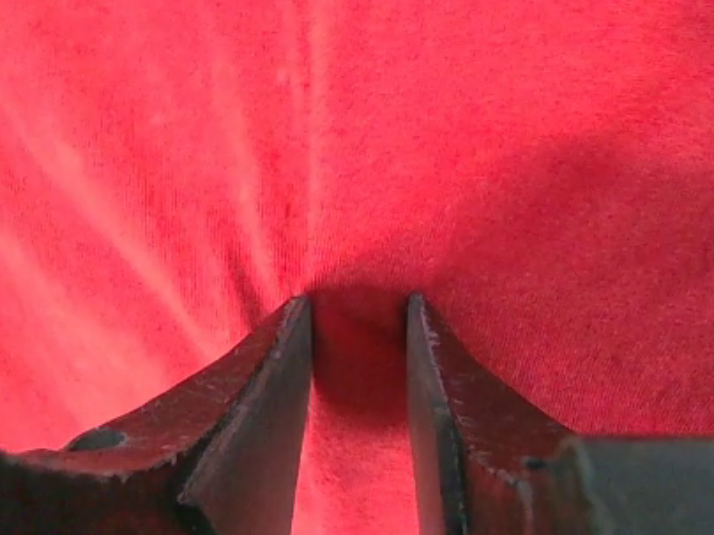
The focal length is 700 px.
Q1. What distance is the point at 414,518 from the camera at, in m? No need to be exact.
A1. 0.16

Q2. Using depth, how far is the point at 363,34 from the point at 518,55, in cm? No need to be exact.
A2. 3

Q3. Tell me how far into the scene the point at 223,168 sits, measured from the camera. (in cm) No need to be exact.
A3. 14

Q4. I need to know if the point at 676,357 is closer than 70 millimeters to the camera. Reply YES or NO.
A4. NO

